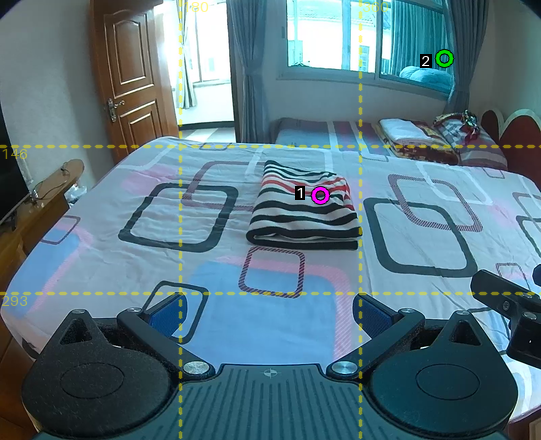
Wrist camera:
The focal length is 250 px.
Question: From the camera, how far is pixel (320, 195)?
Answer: about 55.3 cm

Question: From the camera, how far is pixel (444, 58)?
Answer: about 222.2 cm

